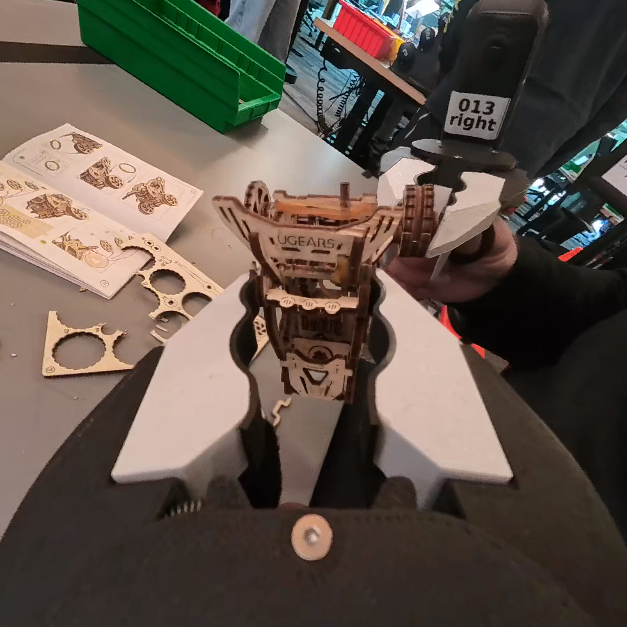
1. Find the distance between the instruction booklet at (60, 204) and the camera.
0.306 metres
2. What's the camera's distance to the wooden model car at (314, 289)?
0.123 metres
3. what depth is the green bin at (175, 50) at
0.494 metres
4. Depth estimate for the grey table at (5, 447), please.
0.197 metres
